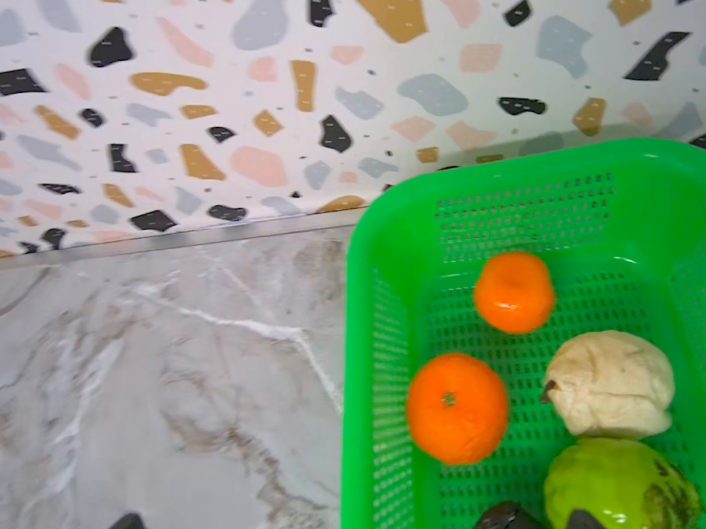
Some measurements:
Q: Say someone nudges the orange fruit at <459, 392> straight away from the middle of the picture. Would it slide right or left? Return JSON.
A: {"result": "right"}
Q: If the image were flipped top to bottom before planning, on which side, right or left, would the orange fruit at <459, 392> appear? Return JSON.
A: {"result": "right"}
